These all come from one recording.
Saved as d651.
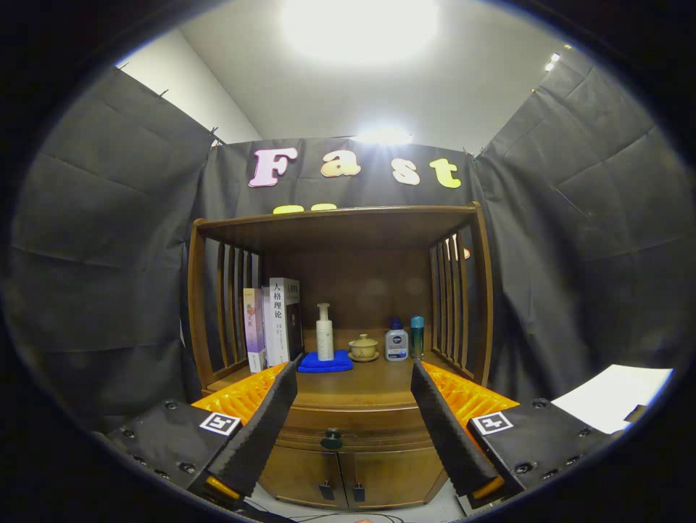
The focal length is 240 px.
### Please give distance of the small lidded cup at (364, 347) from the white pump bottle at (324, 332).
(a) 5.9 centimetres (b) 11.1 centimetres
(b)

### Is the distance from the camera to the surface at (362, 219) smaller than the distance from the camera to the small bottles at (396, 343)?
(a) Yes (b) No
(a)

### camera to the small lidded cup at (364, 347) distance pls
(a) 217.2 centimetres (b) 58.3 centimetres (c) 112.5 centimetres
(b)

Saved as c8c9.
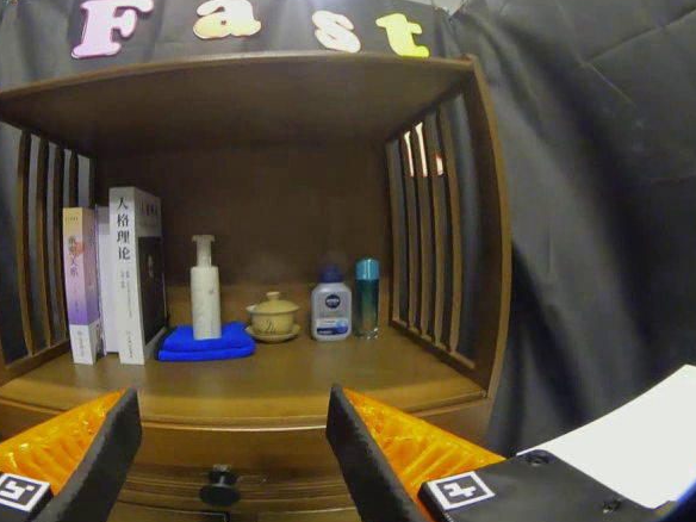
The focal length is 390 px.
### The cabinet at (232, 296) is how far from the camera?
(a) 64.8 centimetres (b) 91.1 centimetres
(a)

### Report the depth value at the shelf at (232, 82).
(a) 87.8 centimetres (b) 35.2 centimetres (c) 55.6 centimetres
(b)

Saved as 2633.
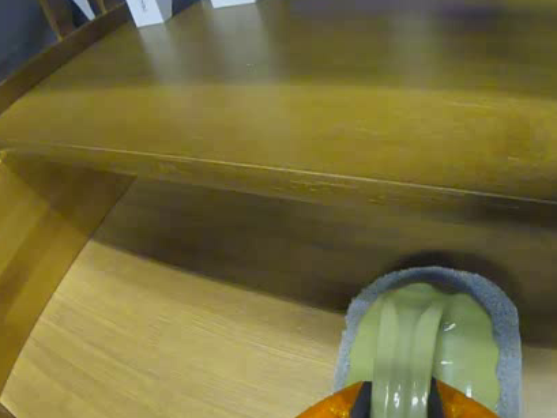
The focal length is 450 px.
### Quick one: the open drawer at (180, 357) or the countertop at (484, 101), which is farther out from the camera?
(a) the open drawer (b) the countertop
(a)

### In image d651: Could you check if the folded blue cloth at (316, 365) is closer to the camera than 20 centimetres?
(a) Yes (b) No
(b)

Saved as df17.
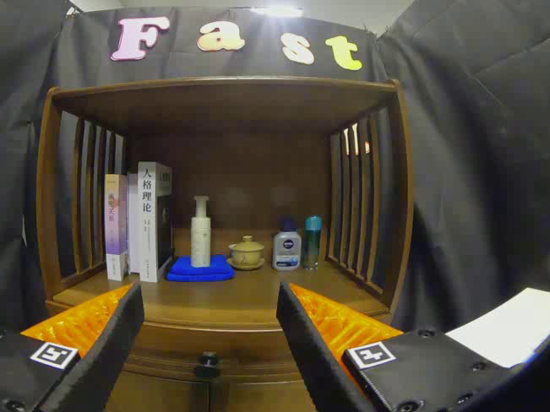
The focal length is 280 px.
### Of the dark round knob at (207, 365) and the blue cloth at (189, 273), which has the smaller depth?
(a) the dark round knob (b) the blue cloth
(a)

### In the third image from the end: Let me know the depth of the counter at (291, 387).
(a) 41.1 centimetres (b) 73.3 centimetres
(a)

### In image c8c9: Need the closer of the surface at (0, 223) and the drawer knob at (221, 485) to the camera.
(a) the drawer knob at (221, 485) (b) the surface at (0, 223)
(a)

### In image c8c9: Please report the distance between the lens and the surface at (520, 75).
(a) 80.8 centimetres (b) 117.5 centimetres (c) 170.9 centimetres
(b)

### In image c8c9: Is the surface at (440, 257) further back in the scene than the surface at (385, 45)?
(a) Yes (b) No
(b)

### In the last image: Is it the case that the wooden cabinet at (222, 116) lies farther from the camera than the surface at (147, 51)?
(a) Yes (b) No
(b)

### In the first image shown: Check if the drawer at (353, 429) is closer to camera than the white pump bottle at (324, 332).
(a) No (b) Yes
(b)

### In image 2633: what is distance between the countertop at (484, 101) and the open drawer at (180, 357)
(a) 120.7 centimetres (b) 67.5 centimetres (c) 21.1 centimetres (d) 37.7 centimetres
(c)

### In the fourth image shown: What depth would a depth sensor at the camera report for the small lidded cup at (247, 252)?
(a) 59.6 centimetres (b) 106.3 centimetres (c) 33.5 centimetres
(a)

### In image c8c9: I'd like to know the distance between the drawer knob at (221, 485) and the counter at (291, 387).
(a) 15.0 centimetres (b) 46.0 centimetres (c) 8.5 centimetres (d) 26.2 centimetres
(a)

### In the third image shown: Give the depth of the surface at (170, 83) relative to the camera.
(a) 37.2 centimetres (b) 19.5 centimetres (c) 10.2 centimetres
(b)

